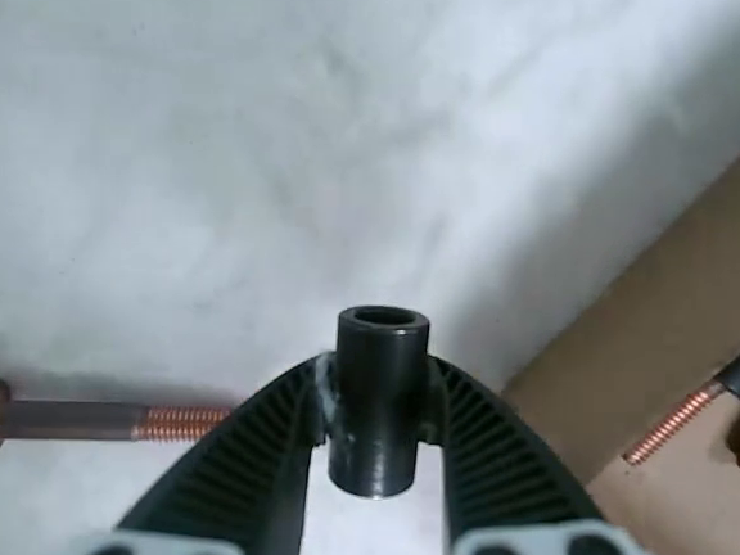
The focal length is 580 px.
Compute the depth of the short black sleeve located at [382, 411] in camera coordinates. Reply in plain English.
In this image, the depth of the short black sleeve located at [382, 411] is roughly 12.1 cm.
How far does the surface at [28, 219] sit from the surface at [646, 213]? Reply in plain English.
As the crow flies, the surface at [646, 213] to the surface at [28, 219] is 15.5 cm.
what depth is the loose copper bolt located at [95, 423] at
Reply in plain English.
The distance from the camera to the loose copper bolt located at [95, 423] comes out to 15.3 cm.
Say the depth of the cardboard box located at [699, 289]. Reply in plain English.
The distance from the camera to the cardboard box located at [699, 289] is 12.2 cm.
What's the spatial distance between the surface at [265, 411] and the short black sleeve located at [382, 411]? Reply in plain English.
The direct distance between the surface at [265, 411] and the short black sleeve located at [382, 411] works out to 2.4 cm.
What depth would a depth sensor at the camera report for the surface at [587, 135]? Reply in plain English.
Relative to the camera, the surface at [587, 135] sits at a depth of 14.5 cm.
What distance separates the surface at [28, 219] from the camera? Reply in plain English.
The scene depth at the surface at [28, 219] is 14.5 cm.
